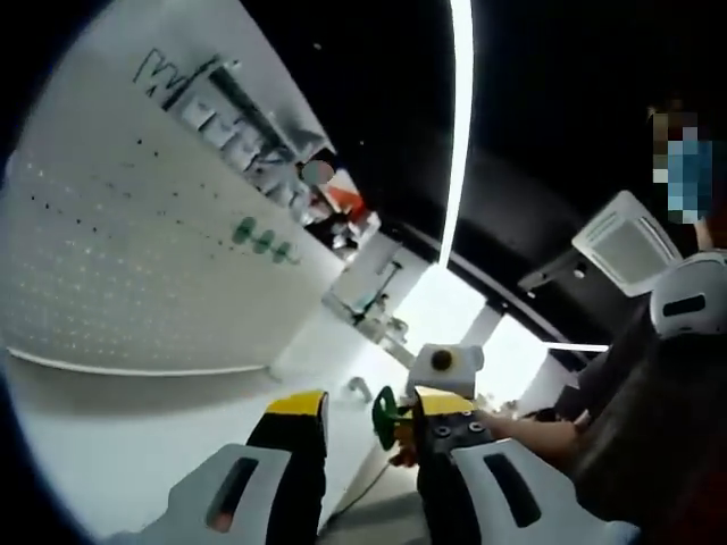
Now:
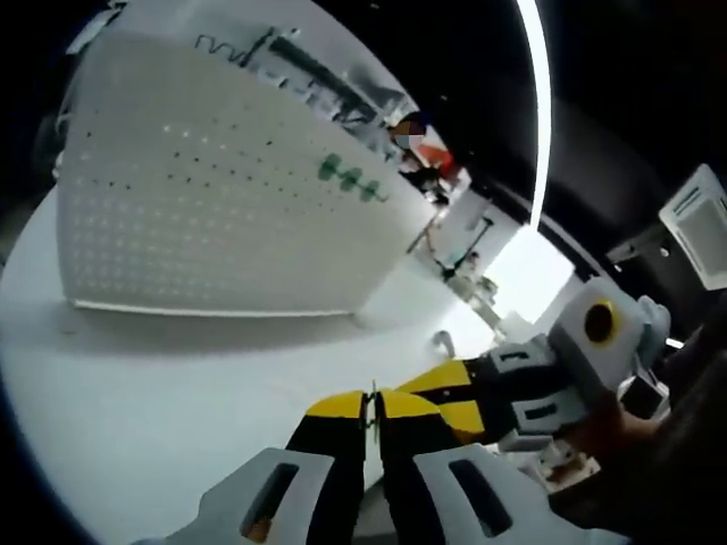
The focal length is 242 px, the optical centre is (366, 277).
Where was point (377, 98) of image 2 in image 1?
[297, 141]
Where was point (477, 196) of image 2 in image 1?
[387, 239]
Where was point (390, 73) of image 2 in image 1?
[314, 115]
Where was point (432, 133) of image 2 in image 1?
[344, 175]
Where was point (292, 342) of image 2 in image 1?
[214, 400]
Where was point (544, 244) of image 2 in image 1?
[454, 280]
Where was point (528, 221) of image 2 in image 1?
[437, 260]
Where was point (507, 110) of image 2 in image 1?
[422, 156]
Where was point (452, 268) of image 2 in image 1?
[362, 312]
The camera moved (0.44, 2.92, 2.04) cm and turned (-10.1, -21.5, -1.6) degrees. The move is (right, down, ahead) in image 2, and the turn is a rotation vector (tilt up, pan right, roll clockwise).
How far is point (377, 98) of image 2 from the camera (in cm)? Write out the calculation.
In image 1: (297, 141)
Lens distortion: too large to triangulate
Depth ≈ 238.3 cm
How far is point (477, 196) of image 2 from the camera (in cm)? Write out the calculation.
In image 1: (387, 239)
Lens distortion: too large to triangulate
Depth ≈ 490.0 cm
